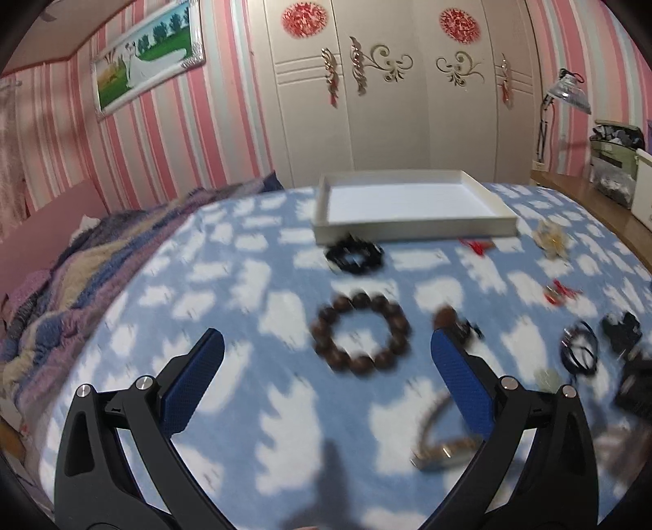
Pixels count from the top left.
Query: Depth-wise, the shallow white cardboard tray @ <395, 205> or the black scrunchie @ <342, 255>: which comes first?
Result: the black scrunchie
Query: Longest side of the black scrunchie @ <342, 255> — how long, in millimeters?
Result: approx. 70 mm
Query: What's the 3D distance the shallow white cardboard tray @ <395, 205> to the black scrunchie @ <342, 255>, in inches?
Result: approx. 7.5 in
